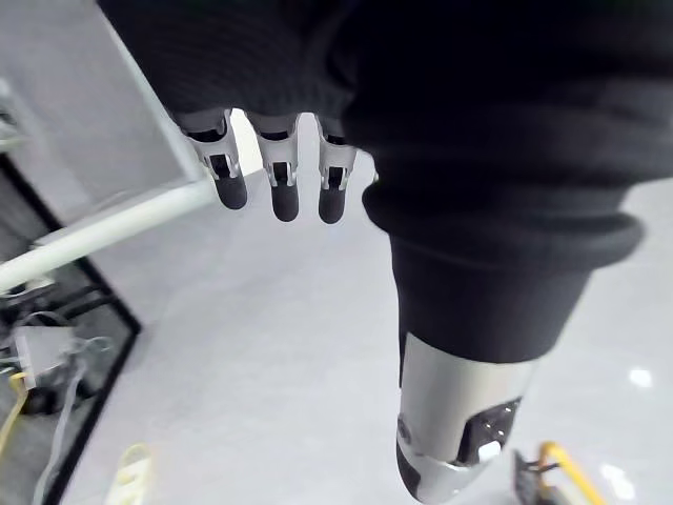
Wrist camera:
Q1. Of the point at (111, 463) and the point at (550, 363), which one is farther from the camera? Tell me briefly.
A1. My answer is the point at (111, 463).

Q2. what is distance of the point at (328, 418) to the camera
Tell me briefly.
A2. 66.3 cm from the camera.

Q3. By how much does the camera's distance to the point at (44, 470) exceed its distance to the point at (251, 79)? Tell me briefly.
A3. Roughly 68.3 cm farther from the camera.

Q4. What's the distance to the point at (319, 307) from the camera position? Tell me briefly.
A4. 100.3 cm.

